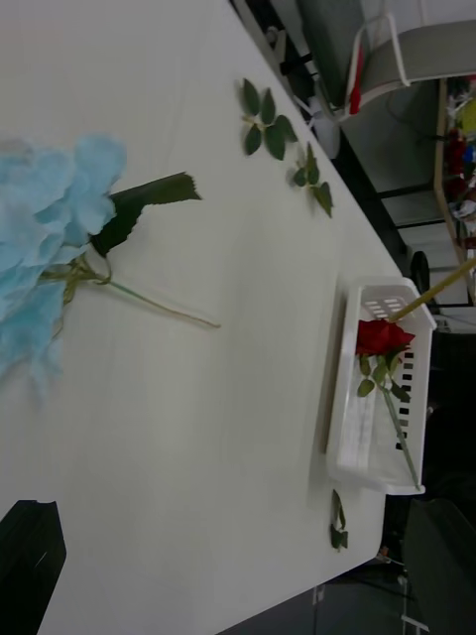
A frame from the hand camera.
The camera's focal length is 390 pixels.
[request] how far is the point at (152,176) from the point at (62,507) in real life
[reply] about 30.1 cm
[request] how far away is the point at (179,369) from the point at (449,258)
[reply] about 397.7 cm
[request] Which is the far one, the point at (449,258) or the point at (152,176)?
[reply] the point at (449,258)
[request] I need to know if the point at (346,284) is closer than 50 cm to the camera.
[reply] no
